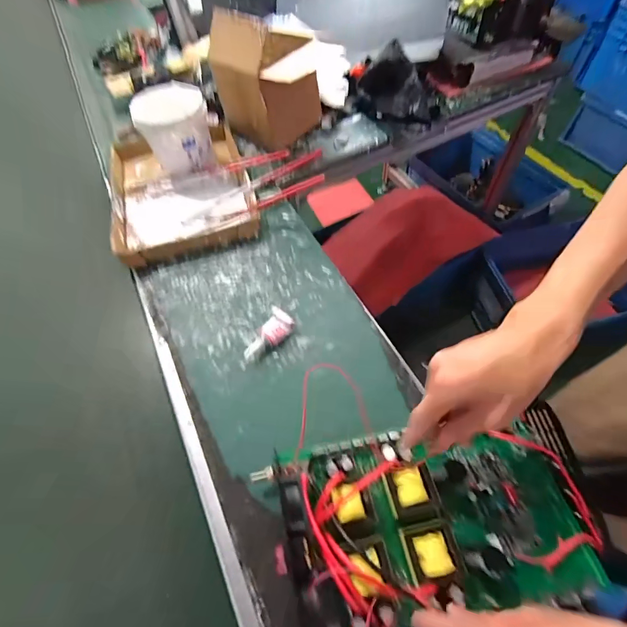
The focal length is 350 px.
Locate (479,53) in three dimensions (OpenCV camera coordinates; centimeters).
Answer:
(35.4, -55.4, 74.0)

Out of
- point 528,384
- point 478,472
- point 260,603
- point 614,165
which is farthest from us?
point 614,165

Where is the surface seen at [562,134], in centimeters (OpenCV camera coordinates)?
(124.7, -89.5, 173.9)

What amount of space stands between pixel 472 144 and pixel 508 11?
0.892 m

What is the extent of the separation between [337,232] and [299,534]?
103.5 centimetres

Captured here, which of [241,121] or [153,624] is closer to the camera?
[153,624]

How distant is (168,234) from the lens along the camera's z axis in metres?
0.622

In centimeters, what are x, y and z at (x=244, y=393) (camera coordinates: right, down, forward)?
(-8.7, 10.1, 43.9)

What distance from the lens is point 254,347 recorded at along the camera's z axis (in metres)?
0.457

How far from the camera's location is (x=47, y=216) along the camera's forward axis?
41.80 inches

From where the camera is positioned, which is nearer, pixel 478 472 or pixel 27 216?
pixel 478 472

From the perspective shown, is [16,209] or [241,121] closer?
[241,121]

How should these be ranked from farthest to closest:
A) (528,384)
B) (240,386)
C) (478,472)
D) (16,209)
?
(16,209)
(240,386)
(478,472)
(528,384)

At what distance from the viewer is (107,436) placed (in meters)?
0.500

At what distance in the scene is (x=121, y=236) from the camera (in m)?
0.557

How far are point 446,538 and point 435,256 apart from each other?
1.006m

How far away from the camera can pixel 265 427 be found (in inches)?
16.45

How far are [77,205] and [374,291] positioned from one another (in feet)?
3.231

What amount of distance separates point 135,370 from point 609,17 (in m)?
2.551

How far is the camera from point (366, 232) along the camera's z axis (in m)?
1.212

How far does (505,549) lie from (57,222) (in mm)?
1330

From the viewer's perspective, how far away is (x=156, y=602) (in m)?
0.357

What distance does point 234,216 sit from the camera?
1.884ft
